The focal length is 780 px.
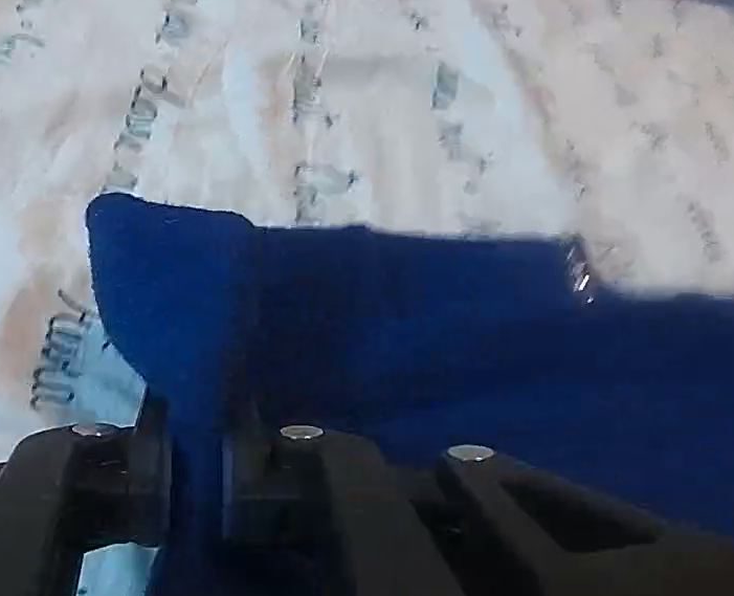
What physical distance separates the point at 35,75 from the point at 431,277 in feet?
0.55

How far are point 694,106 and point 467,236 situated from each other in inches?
10.76

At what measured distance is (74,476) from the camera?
89 millimetres

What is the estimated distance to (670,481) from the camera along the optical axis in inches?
8.33

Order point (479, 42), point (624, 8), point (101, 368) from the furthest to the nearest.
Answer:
point (624, 8) → point (479, 42) → point (101, 368)

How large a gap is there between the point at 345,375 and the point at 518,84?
0.770 ft

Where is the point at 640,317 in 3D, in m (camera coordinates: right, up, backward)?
(0.094, -0.008, -0.255)

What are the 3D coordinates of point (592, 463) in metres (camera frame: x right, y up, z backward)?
(0.064, -0.046, -0.208)

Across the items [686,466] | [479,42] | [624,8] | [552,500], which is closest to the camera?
[552,500]

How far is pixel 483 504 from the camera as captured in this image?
3.43 inches

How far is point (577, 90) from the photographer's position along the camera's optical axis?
1.345ft

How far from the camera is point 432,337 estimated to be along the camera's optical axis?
22.0 cm

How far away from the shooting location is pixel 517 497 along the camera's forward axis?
93 millimetres

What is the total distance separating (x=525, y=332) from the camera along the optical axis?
23.1 centimetres

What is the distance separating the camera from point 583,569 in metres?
0.07

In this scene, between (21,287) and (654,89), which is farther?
(654,89)

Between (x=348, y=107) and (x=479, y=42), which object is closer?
(x=348, y=107)

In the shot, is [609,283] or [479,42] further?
[479,42]

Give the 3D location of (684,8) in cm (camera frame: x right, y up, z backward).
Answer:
(28.1, 23.2, -59.3)

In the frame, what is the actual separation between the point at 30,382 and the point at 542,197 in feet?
0.71

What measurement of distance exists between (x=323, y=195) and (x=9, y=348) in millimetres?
126

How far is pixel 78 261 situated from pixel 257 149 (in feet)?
0.30

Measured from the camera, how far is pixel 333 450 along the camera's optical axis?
101 millimetres
